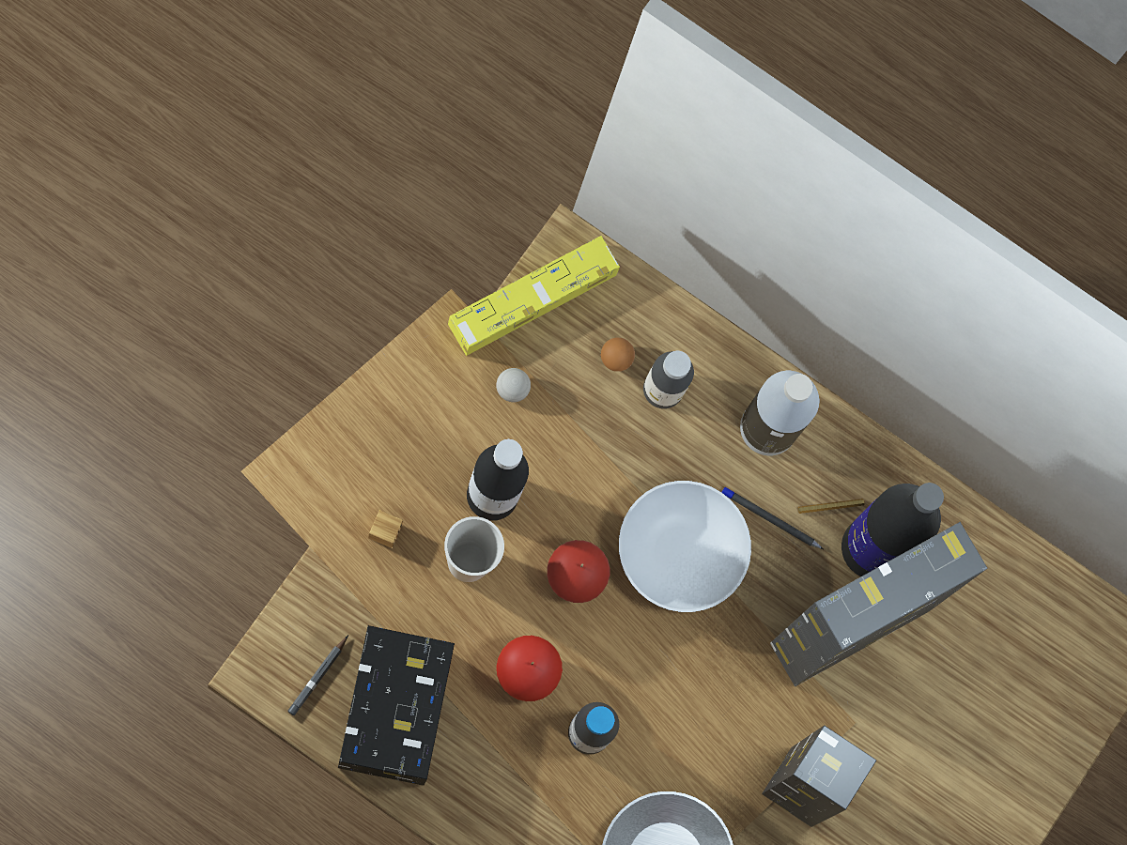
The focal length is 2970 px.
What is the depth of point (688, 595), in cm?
341.5
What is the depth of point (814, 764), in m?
3.187
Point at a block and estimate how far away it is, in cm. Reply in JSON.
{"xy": [385, 529], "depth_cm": 337.8}
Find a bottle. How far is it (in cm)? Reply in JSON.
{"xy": [779, 412], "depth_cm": 332.0}
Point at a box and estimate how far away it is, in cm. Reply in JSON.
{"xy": [819, 776], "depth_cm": 318.5}
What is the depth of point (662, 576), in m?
3.424
